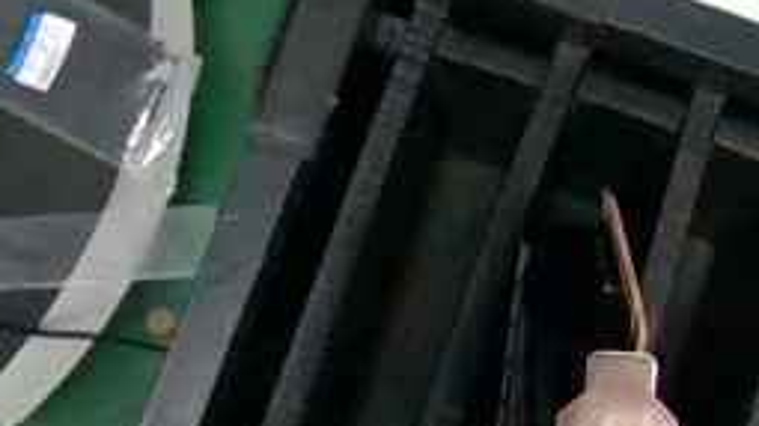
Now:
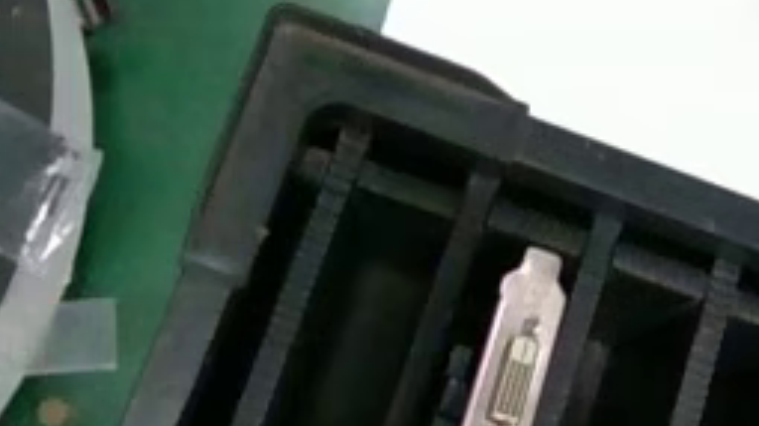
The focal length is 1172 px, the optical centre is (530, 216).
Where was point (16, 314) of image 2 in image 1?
[120, 220]
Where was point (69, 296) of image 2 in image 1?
[173, 203]
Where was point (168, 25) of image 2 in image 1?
out of view
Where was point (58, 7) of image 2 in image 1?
out of view
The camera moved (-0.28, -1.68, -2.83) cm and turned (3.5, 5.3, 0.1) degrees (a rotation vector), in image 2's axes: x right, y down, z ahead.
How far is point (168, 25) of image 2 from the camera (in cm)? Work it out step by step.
Same point in image 1: out of view, so can't triangulate
Depth ≈ 112.3 cm
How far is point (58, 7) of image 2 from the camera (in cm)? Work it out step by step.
Same point in image 1: out of view, so can't triangulate
Depth ≈ 92.4 cm
